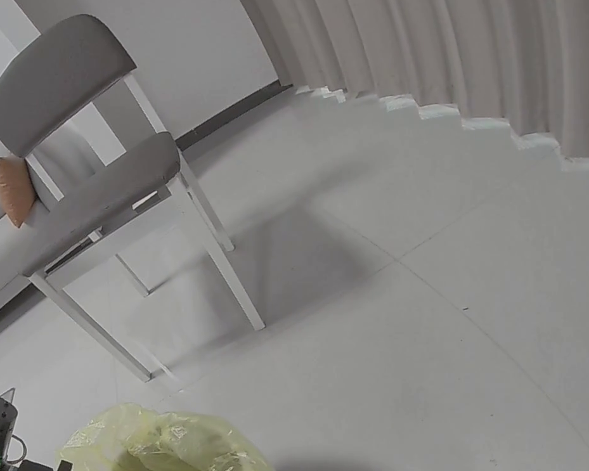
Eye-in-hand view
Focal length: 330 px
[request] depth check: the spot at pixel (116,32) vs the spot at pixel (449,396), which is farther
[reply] the spot at pixel (116,32)
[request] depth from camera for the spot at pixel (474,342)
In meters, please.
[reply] approx. 0.592m
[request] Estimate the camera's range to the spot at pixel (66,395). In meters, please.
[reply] approx. 0.753m
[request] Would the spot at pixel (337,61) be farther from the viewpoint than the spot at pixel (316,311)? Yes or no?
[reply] yes
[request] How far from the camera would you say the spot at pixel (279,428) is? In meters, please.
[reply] approx. 0.552m
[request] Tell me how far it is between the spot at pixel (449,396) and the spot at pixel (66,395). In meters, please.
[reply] approx. 1.025m
